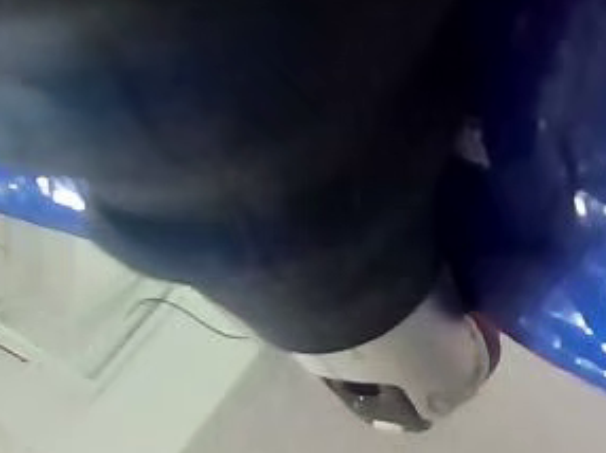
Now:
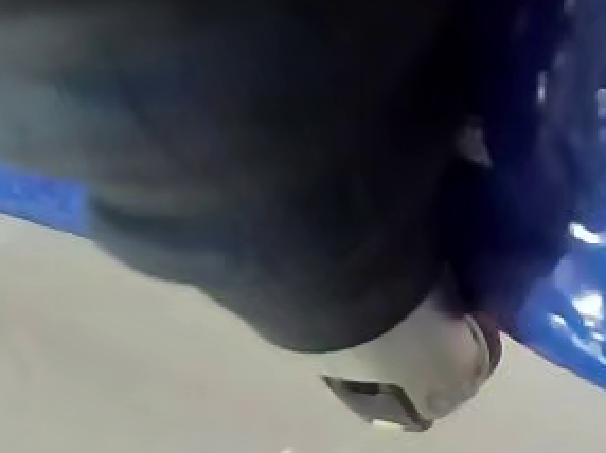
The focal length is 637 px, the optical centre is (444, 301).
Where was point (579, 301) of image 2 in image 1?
moved
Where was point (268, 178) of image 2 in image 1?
on the gripper
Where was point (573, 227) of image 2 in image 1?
moved
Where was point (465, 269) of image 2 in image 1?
on the gripper
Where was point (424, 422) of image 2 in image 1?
on the gripper
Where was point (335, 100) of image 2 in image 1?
on the gripper
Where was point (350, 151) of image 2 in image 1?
on the gripper
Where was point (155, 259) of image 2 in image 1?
on the gripper
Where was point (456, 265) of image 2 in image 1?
on the gripper
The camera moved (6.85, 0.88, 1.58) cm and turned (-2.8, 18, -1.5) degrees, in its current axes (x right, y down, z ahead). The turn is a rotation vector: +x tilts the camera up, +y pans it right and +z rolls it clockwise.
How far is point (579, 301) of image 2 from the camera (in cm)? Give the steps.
Same point in image 1: it moved, so can't triangulate
Depth by eye ≈ 8.4 cm
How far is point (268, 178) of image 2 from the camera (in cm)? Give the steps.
Same point in image 1: it moves with the camera, so can't triangulate
Depth by eye ≈ 6.6 cm
